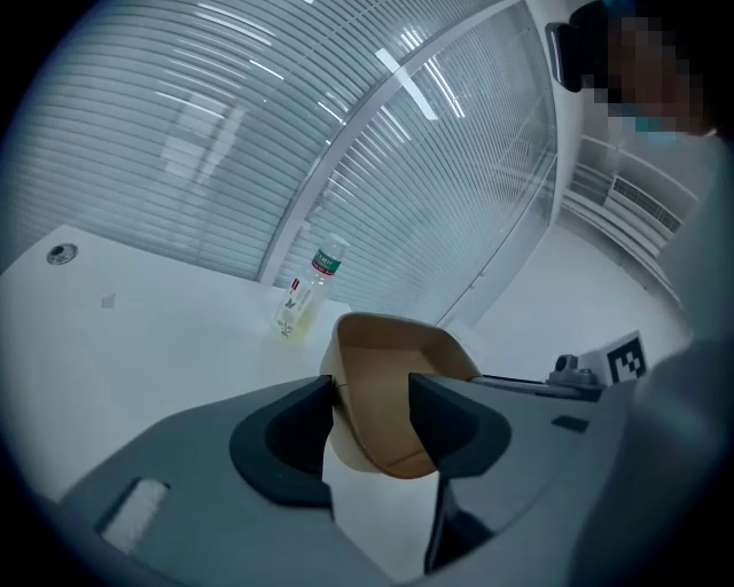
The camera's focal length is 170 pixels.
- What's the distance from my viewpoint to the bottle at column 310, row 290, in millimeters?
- Roughly 253 millimeters.
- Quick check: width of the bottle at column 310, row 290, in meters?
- I'd put it at 0.053 meters.
